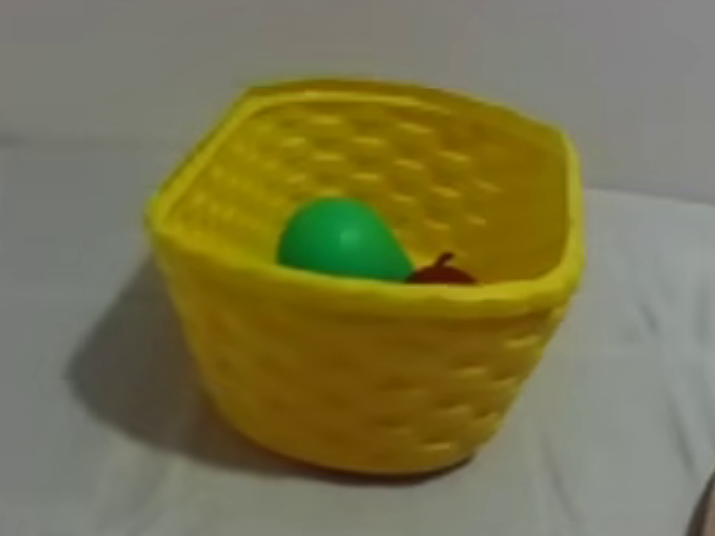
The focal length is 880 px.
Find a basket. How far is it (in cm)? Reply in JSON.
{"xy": [366, 364], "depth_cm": 34.0}
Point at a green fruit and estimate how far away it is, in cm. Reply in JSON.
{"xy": [339, 239], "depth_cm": 42.7}
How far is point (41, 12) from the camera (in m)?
0.626
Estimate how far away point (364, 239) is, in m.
0.433
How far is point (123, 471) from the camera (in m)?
0.396
